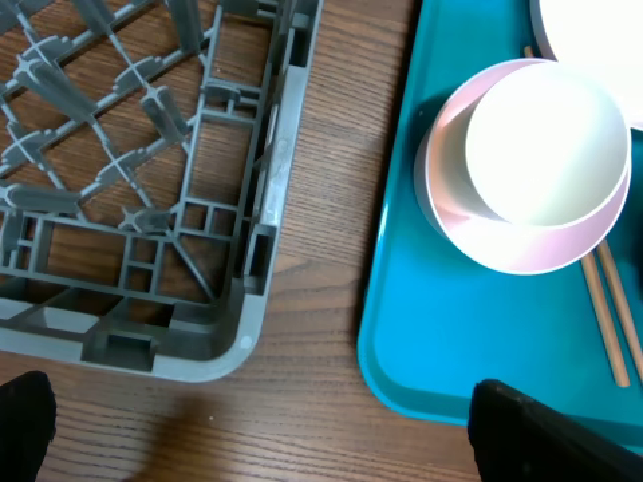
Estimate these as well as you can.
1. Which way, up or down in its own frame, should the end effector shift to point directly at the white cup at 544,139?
Up.
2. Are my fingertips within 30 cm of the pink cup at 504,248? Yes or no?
Yes.
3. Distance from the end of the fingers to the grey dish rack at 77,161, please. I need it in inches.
8.9 in.
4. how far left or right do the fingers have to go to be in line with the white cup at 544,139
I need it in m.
Right by 0.128 m.
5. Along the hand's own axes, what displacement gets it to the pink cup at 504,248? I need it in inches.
Right by 5.1 in; down by 1.3 in; forward by 5.4 in.
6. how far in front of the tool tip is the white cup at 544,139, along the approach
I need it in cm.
12.6 cm.
